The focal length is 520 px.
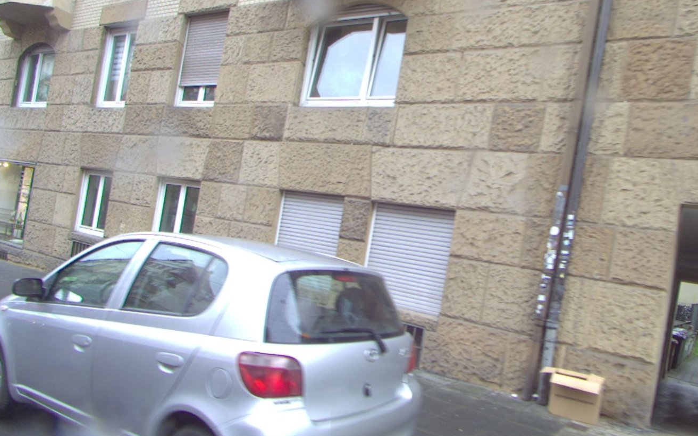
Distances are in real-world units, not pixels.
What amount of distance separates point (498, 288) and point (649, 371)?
194 centimetres

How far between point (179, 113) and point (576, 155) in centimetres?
775

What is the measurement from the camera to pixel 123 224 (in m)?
11.5

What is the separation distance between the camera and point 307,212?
8716 mm

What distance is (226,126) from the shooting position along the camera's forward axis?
394 inches

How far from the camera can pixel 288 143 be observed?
8.90 m

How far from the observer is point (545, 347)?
19.2 feet

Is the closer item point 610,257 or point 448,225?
point 610,257

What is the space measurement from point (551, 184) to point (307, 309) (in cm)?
409

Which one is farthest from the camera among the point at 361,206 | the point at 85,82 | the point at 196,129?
the point at 85,82

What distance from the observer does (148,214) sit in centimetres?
1104

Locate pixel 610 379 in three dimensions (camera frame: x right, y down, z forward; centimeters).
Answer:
(286, 171, 536)

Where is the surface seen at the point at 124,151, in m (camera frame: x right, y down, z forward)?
(-4.68, -1.32, 11.90)

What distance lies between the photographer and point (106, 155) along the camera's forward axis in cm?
1224

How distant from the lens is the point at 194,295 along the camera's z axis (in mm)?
3570

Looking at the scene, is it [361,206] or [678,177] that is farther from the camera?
[361,206]

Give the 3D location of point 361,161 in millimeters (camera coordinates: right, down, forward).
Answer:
(201, -804, 7942)

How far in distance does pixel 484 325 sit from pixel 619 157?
2.48m

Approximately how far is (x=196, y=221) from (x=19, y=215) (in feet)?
27.5

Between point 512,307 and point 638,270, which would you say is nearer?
point 638,270

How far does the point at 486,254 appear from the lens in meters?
6.52

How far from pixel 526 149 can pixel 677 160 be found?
172cm

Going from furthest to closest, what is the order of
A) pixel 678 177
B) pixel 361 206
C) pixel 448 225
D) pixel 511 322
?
pixel 361 206 → pixel 448 225 → pixel 511 322 → pixel 678 177
